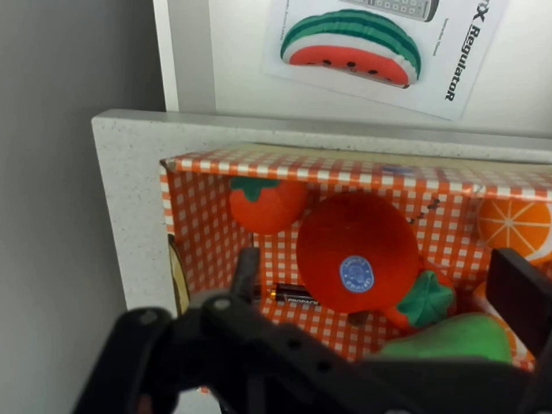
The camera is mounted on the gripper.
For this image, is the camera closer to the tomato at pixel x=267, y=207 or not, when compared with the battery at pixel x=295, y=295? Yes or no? yes
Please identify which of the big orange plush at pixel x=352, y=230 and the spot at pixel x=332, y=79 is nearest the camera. the big orange plush at pixel x=352, y=230
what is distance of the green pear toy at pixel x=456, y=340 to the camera about 248mm
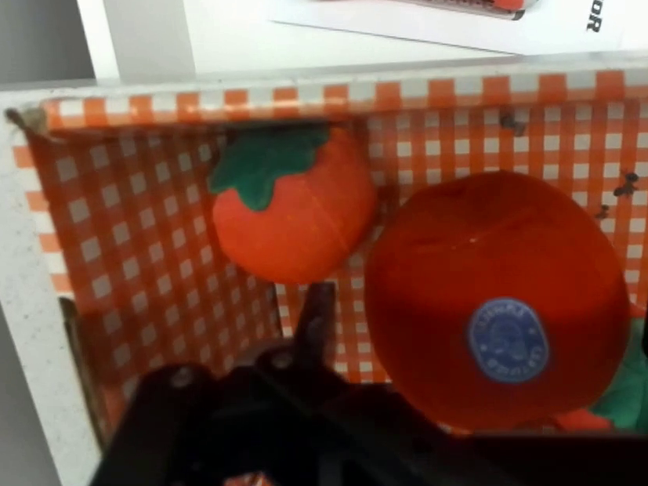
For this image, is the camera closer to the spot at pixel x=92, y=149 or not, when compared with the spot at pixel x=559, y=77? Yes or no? no
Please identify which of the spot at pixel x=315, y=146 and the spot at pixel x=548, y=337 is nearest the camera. the spot at pixel x=548, y=337
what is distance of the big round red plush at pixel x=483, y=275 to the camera about 153mm
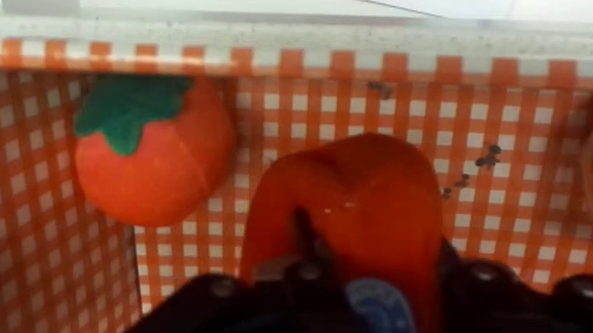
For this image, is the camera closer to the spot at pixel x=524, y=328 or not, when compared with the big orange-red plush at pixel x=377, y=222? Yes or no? yes
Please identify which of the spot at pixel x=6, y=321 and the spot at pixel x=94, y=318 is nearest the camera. the spot at pixel x=6, y=321
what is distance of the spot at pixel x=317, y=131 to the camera about 232mm
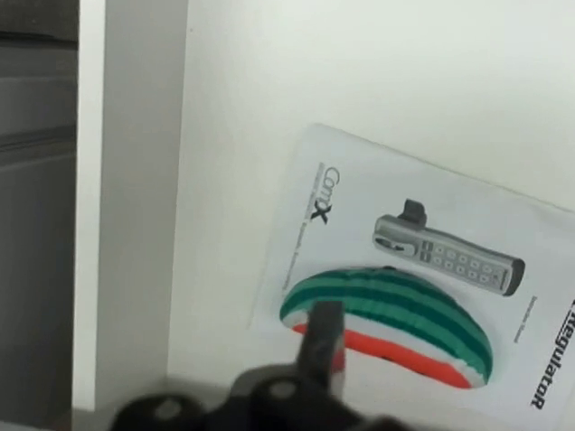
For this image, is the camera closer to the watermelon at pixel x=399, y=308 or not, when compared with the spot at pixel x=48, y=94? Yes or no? yes
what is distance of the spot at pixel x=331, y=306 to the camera about 151mm
